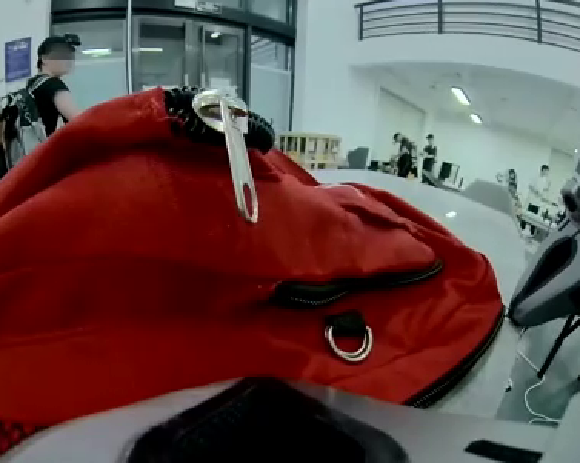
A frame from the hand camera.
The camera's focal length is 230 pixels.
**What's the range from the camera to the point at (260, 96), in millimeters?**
3547 mm

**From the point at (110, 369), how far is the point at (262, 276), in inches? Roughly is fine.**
3 in

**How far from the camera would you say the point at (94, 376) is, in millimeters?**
61 mm

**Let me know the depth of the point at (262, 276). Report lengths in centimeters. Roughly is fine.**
10 cm

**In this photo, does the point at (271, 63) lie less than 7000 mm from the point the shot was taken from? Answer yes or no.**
Yes

